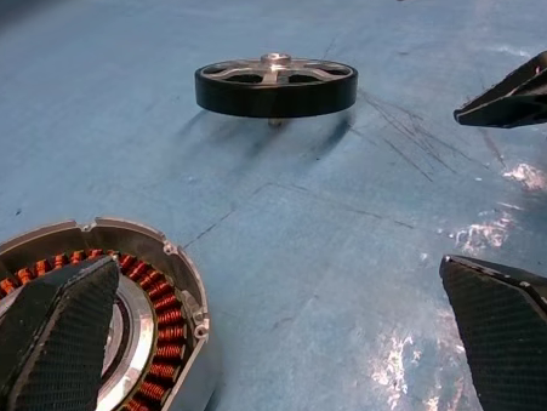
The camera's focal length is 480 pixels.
Q1. Taking 50 centimetres as the threshold, is point (326, 142) beyond it from the camera? True or false?
A1. false

Q2. Which is closer to the camera if you compare point (346, 350) and point (143, 138)?
A2. point (346, 350)

Q3. Estimate depth: point (197, 157). Use centimetres.
A3. 24.7 centimetres

